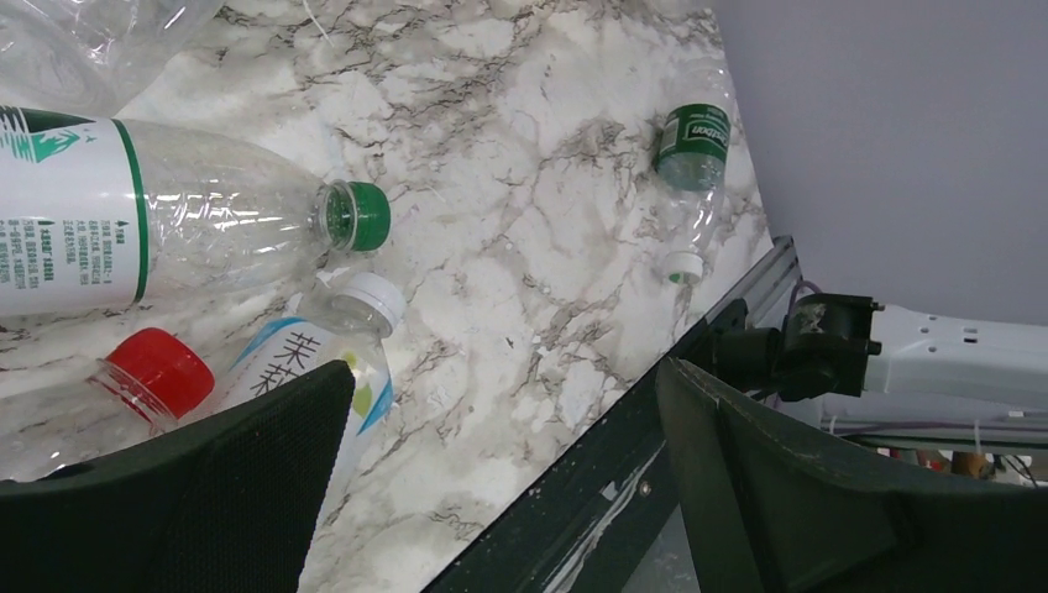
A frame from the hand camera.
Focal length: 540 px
Lengthwise, the red cap comes in at around 3 cm.
Relative to the camera, the red cap sits at a depth of 18 cm.
